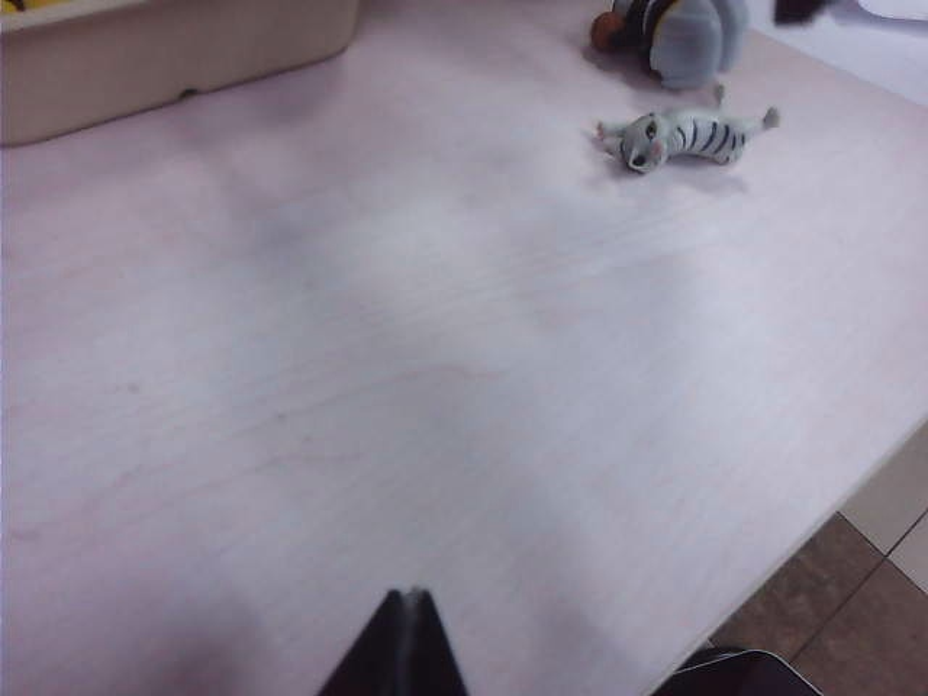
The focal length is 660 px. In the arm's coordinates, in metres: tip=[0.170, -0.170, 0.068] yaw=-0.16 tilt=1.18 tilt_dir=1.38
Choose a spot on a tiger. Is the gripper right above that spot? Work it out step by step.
Tiger: pixel (682, 138)
Going straight down, the gripper lands at: (411, 693)
Error right in the image ≈ 0.080 m
Error up in the image ≈ 0.174 m
Image right, in the arm's axes = (cos(yaw), sin(yaw)) = (cos(-0.16), sin(-0.16)) = (0.987, -0.159)
Image up, in the arm's axes = (-sin(yaw), cos(yaw)) = (0.159, 0.987)
Move = error right · image right + error up · image up = 0.080 · (0.987, -0.159) + 0.174 · (0.159, 0.987) = (0.107, 0.159) m
Target = tip + move = (0.170, -0.170) + (0.107, 0.159) = (0.277, -0.011) m
Distance to move = √(0.107² + 0.159²) = 0.192 m
Lined up (within 0.02 m)? 0.192 ≥ 0.02, so no
